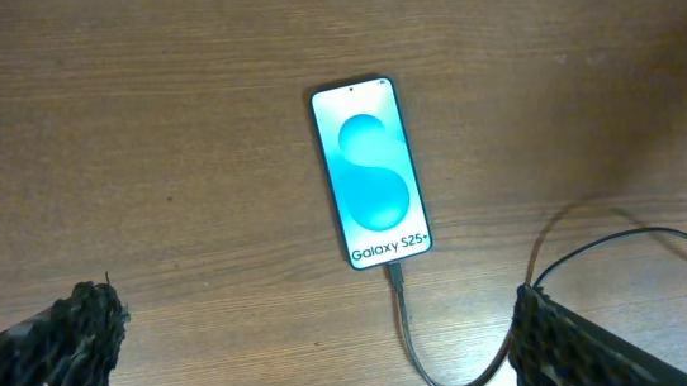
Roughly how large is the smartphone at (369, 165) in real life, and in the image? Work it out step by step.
Physical span ≈ 15.8 cm
Edge pixels: (349, 85), (393, 261)
Apparent span = √((393 − 349)² + (261 − 85)²) = 181 px
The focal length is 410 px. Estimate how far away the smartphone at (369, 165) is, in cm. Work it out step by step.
Distance = focal length × physical span ÷ apparent span = 410 × 15.8 ÷ 181 = 35.8 cm
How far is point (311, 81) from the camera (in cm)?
36.5
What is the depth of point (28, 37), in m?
0.340
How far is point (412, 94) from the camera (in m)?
0.375
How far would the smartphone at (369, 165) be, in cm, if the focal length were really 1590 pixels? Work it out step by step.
Distance = focal length × physical span ÷ apparent span = 1590 × 15.8 ÷ 181 = 138.8 cm
